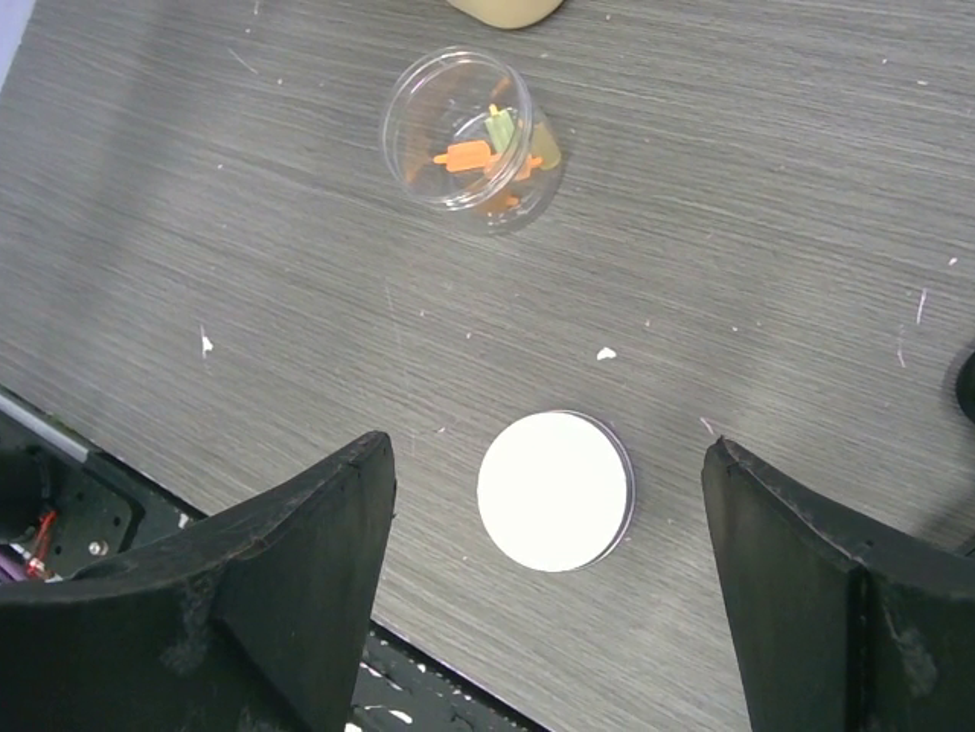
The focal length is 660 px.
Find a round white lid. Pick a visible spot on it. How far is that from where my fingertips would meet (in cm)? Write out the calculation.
Where the fingertips would meet: pixel (546, 454), depth ~ 14.9 cm
Round white lid: pixel (556, 491), depth ~ 34.1 cm
Ahead = object depth - fingertip depth = 34.1 - 14.9 = 19.2 cm
Right of the fingertips ~ 0.1 cm
Down from the fingertips ~ 4.3 cm
Distance = sqrt(ahead**2 + right**2 + down**2) = sqrt(19.2**2 + 0.1**2 + 4.3**2) = 19.7 cm
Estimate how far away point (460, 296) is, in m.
0.39
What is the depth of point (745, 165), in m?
0.34
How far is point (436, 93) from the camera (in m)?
0.35
